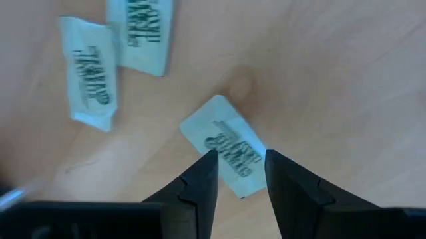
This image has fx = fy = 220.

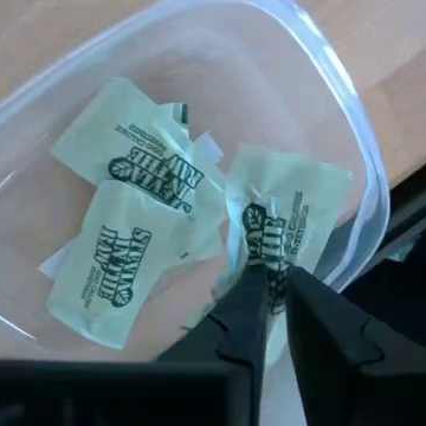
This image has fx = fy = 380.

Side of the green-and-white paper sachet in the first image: left.
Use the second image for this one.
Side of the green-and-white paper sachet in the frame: left.
